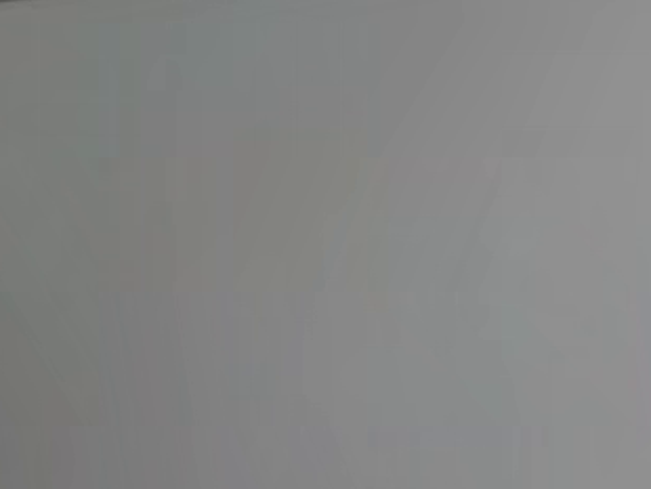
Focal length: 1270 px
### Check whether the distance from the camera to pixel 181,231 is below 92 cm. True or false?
true

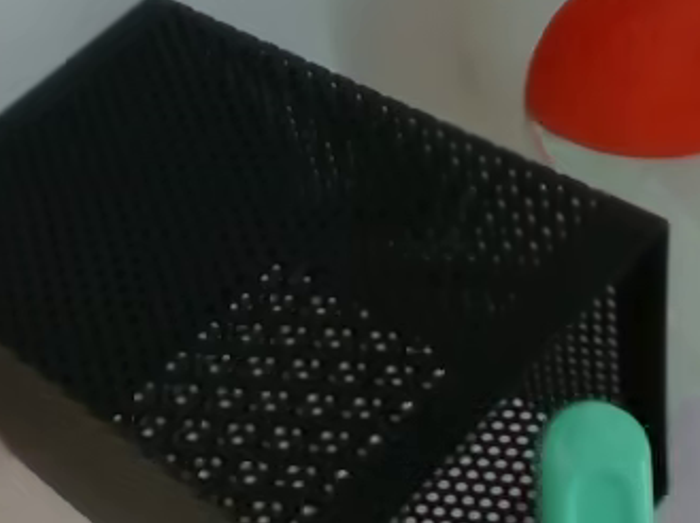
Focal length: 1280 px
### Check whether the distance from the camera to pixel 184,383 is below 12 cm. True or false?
false

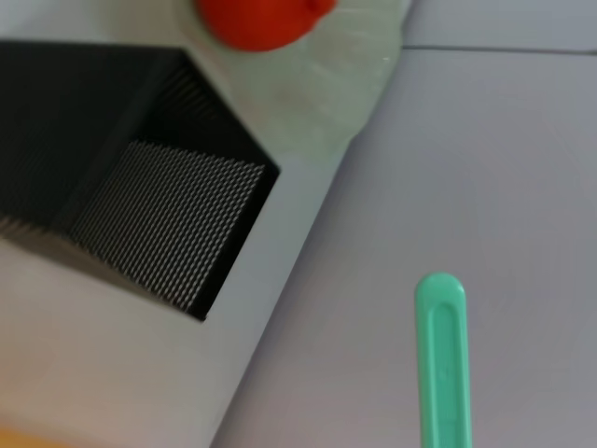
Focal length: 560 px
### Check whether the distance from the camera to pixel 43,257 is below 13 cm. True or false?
false

